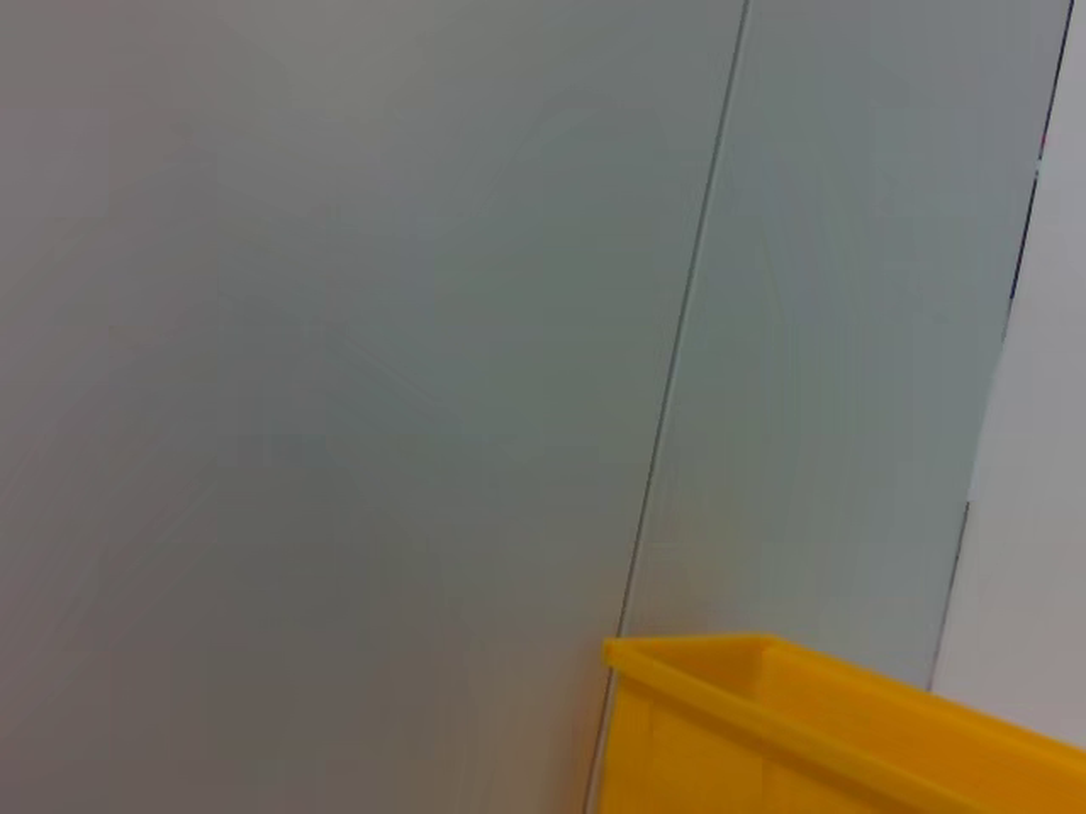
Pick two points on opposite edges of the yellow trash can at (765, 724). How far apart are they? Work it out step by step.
Actual size ≈ 18.6 cm
Edges: (610, 724), (1007, 724)
Size in the image = 1007 - 610 = 397 px
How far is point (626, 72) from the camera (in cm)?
46.8
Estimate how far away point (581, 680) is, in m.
0.515
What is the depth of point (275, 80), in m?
0.352
